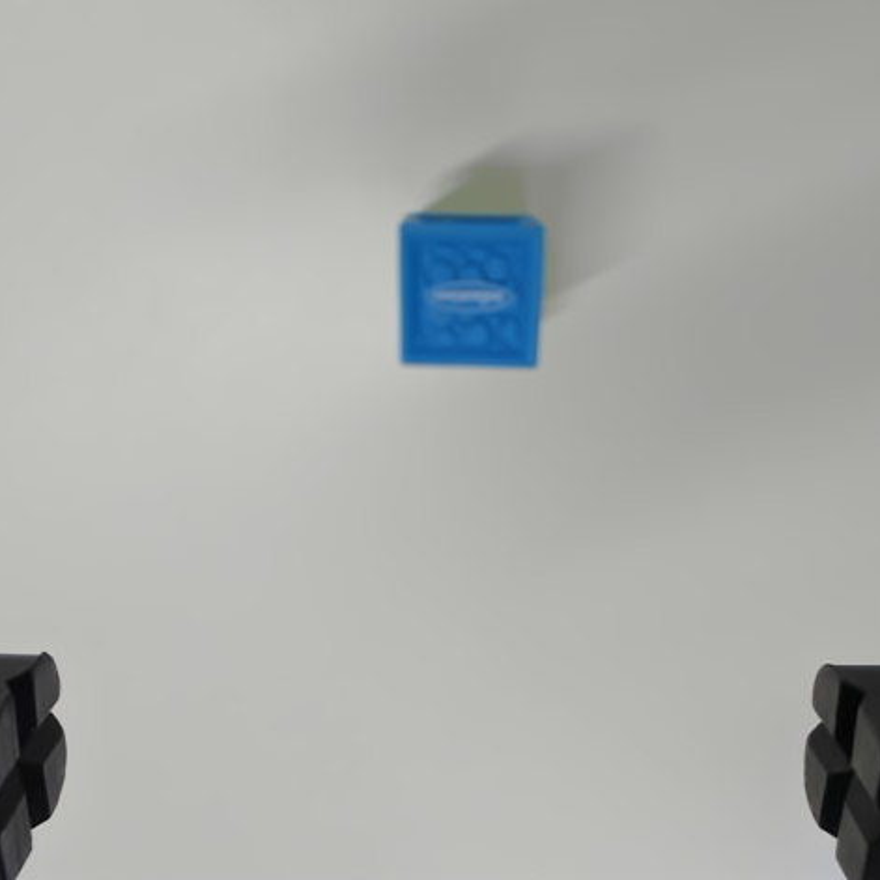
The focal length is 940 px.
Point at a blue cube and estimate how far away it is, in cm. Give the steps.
Position in the image: (471, 268)
Endpoints: (469, 362), (473, 215)
Size in pixels = √((473 − 469)² + (362 − 215)²) = 147 px
True size ≈ 5.5 cm
Depth = focal length × true size / size in pixels = 940 × 5.5 / 147 = 35.2 cm
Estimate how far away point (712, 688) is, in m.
0.521
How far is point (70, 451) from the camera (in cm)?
48.6
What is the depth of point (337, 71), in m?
0.429
